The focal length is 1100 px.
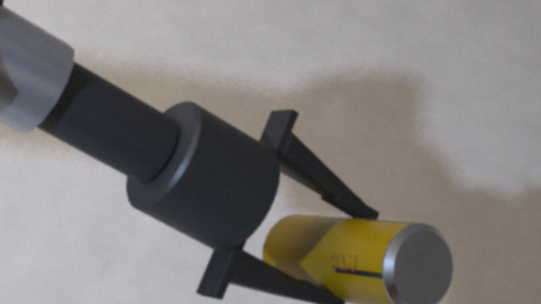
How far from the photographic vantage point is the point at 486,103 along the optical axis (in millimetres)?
1157

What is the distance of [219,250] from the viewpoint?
63.6 cm

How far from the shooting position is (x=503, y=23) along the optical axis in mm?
1206

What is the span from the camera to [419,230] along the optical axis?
2.081 ft

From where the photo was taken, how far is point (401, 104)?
1.141 metres

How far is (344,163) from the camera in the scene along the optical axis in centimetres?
110.0

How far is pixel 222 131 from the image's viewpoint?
60.9 centimetres

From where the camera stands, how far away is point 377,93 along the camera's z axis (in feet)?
3.748

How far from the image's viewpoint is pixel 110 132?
0.580 meters
